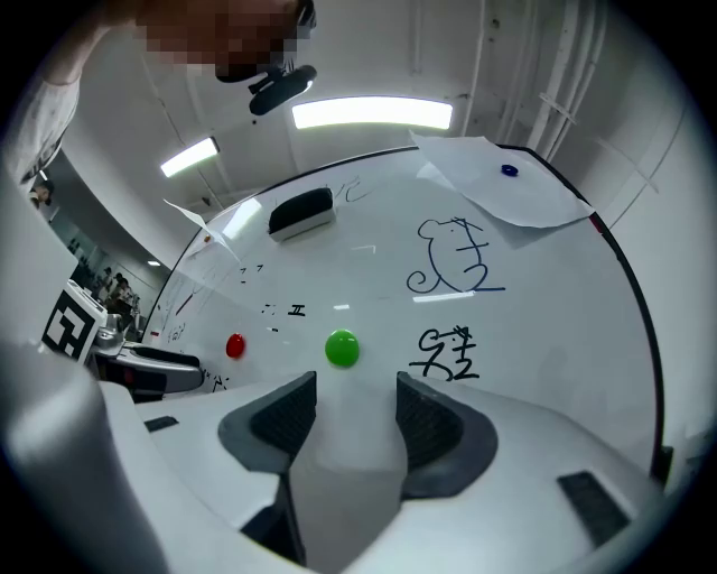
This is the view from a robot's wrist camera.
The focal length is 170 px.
Operator: Width of the green round magnet at (x=342, y=350) please.
Robot: roughly 2.9cm
Operator: Say which is more distant from the camera: the black eraser or the green round magnet at (x=342, y=350).
Robot: the black eraser
Operator: how far apart the black eraser at (x=300, y=211) and the red round magnet at (x=234, y=344)
Robot: roughly 19.9cm
